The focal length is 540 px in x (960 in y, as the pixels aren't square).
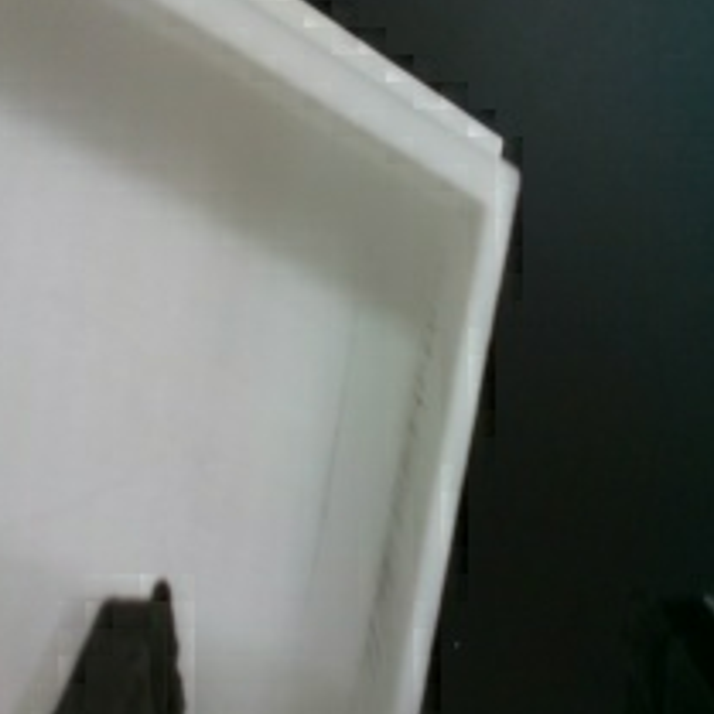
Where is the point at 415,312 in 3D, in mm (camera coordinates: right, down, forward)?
(12, -5, 110)

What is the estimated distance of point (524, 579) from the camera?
221 millimetres

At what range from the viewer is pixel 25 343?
4.01 inches

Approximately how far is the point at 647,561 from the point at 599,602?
0.074 feet

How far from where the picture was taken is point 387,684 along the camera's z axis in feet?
0.317

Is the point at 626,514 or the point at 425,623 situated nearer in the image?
the point at 425,623

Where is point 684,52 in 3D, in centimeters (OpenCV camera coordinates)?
(12.9, -6.7, 21.1)

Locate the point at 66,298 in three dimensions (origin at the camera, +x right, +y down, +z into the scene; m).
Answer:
(-0.054, -0.006, 0.102)

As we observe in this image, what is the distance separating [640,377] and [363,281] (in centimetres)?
15.9

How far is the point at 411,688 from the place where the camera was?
3.58 inches

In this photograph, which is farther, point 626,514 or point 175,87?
point 626,514

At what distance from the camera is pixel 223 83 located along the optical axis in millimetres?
103

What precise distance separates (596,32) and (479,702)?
157mm

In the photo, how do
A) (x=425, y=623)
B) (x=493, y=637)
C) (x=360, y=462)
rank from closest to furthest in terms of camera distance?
(x=425, y=623), (x=360, y=462), (x=493, y=637)

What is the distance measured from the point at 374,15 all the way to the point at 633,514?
154mm

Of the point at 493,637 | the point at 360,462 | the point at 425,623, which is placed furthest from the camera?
the point at 493,637

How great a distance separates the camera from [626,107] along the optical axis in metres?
0.209

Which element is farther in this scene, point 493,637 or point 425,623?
point 493,637

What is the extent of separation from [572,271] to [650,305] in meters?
0.035

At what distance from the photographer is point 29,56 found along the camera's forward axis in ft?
0.324

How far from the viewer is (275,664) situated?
0.113 meters

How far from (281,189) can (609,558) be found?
18.0 centimetres

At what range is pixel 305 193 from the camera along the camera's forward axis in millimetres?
107
